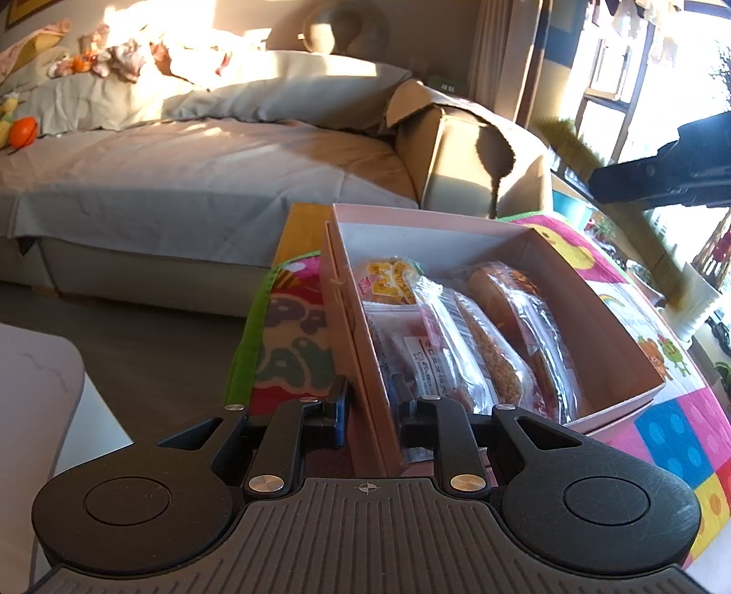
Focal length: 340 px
1. checking depth order, the spot at 269,336 or the spot at 630,117 nearer the camera?
A. the spot at 630,117 B. the spot at 269,336
B
2. Can you measure the spot at 269,336 to the spot at 630,117?
A. 737 cm B. 482 cm C. 206 cm D. 315 cm
D
3. Depth reading at the spot at 181,333?
A. 81 cm B. 140 cm C. 46 cm
A
4. Give me the depth of the spot at 368,201.
A. 476 cm B. 68 cm C. 130 cm D. 249 cm
B
5. Tell me the distance from the camera to the spot at 434,34.
A. 71 cm B. 149 cm C. 103 cm
C
6. Depth estimate for the spot at 230,181, please.
A. 63 cm B. 29 cm
A
7. How much distance separates the camera from the spot at 561,242?
A. 29 cm B. 18 cm C. 46 cm D. 11 cm
C
